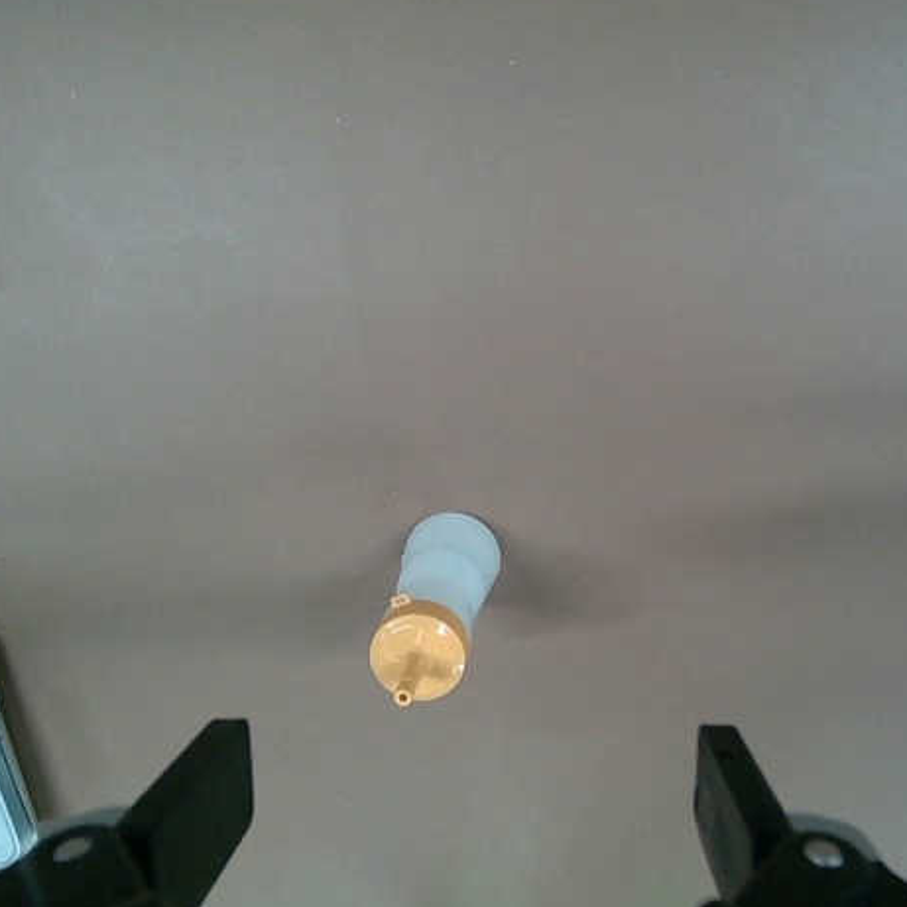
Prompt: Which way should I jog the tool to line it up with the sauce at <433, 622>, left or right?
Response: Left

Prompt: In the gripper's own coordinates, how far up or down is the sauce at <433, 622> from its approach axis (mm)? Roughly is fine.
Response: Down 55 mm

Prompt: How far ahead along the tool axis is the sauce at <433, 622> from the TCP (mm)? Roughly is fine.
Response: About 245 mm

